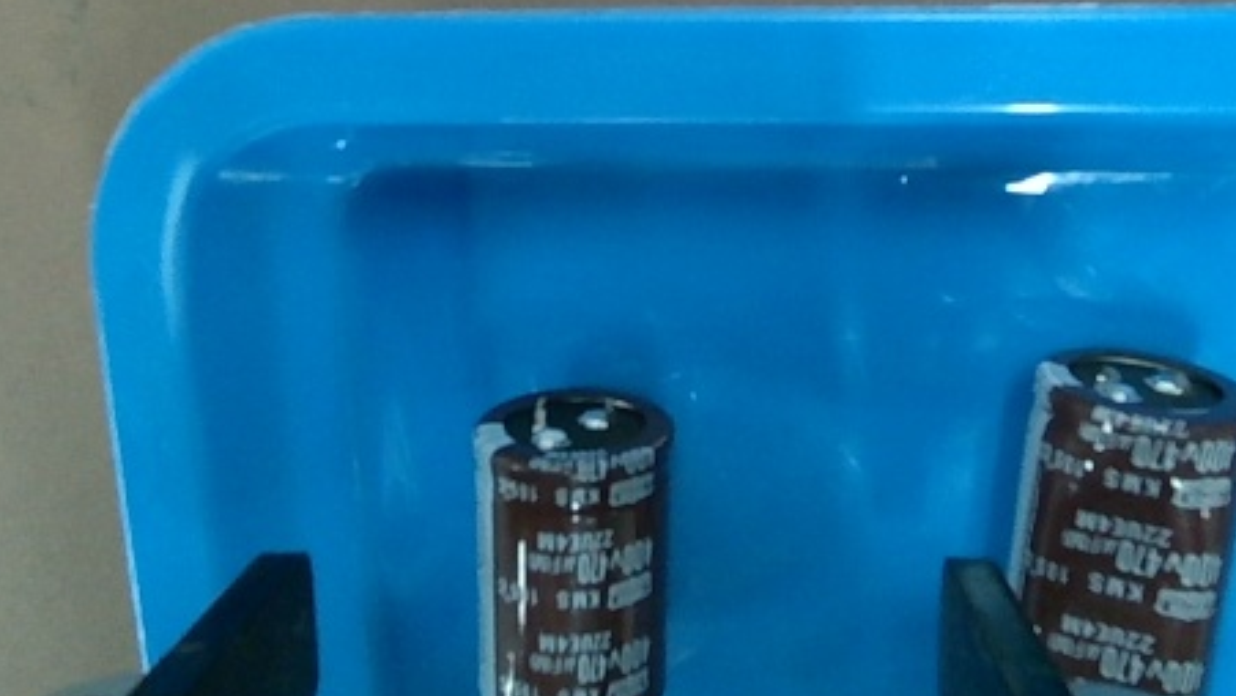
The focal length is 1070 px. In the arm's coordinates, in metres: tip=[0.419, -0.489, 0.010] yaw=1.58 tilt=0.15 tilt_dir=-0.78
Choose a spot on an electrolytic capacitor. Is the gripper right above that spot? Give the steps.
Electrolytic capacitor: at (574, 565)
Spot straight below the gripper: (627, 618)
Offset right in the picture ≈ -0.005 m
Offset up in the picture ≈ 0.016 m
Picture right, in the arm's axes = (cos(yaw), sin(yaw)) = (cos(1.58), sin(1.58)) = (-0.009, 1.000)
Picture up, in the arm's axes = (-sin(yaw), cos(yaw)) = (-1.000, -0.009)
Move = offset right · picture right + offset up · picture up = -0.005 · (-0.009, 1.000) + 0.016 · (-1.000, -0.009) = (-0.016, -0.005) m
New position = tip + move = (0.419, -0.489) + (-0.016, -0.005) = (0.403, -0.494) m
Distance to move = √((-0.016)² + (-0.005)²) = 0.017 m
Lined up (within 0.02 m)? 0.017 < 0.02, so yes
